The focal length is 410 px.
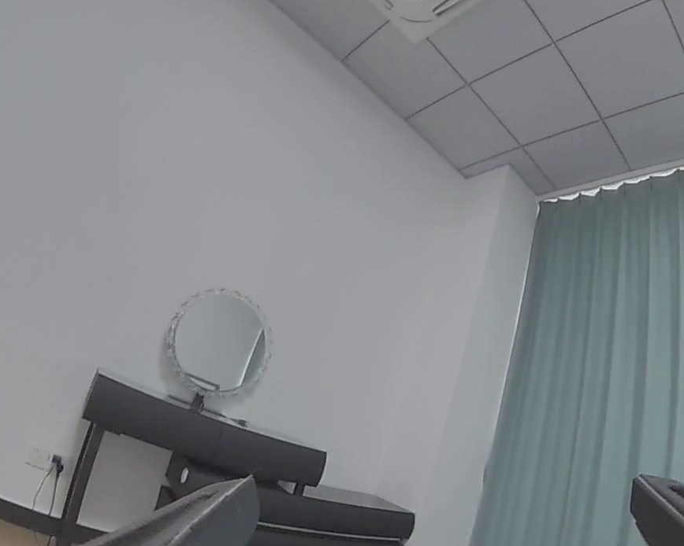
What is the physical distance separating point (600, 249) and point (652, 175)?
0.661 metres

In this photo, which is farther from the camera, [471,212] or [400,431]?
[471,212]

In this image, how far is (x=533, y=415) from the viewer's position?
2.149 m

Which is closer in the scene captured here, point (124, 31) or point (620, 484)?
point (620, 484)

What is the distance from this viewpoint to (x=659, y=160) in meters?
2.078

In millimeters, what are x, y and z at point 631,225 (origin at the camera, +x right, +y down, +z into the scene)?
(1825, -330, 2168)

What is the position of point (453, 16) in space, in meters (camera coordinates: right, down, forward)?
(0.525, -1.377, 1.905)

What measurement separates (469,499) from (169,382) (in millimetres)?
1763

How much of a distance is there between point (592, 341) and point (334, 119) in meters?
2.069

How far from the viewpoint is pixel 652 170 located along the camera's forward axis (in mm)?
2161

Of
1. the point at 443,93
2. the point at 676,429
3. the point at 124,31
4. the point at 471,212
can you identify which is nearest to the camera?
the point at 676,429

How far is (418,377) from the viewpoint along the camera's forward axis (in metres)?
2.443

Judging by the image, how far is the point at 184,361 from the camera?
1.856 meters

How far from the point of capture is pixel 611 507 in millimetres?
1513

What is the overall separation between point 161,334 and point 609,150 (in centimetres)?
279.3

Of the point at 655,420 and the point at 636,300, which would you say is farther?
the point at 636,300

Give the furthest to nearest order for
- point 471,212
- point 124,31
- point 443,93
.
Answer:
1. point 471,212
2. point 443,93
3. point 124,31

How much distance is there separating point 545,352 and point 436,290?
0.837 meters

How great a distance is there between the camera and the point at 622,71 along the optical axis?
171.3cm

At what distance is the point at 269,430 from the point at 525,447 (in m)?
1.445

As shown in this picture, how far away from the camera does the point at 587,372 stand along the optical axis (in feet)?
6.529

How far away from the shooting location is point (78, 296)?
5.436 feet

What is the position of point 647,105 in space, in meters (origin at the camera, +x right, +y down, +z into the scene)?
(1.685, -1.005, 1.808)
